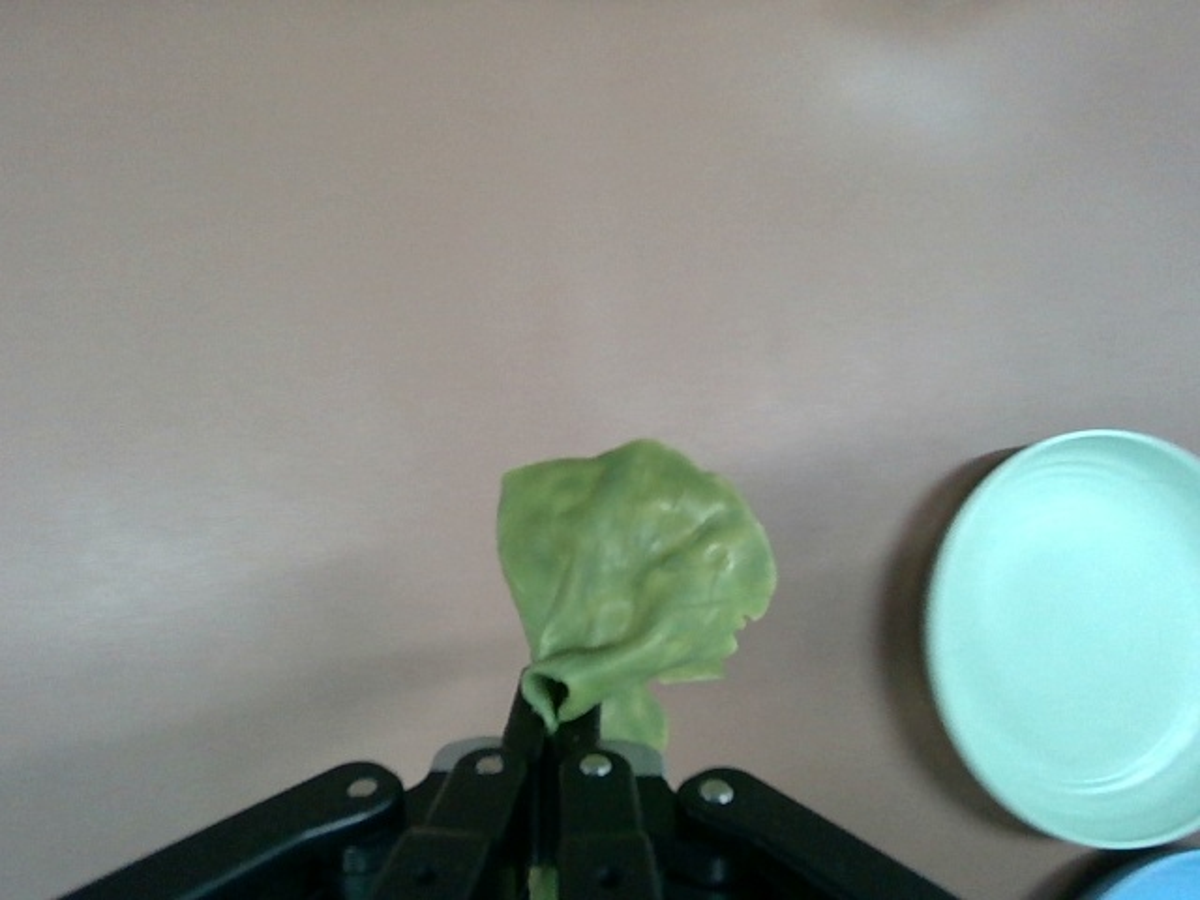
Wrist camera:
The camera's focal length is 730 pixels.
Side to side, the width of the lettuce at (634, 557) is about 5.0 cm.
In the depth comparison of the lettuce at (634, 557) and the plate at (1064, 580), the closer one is the lettuce.
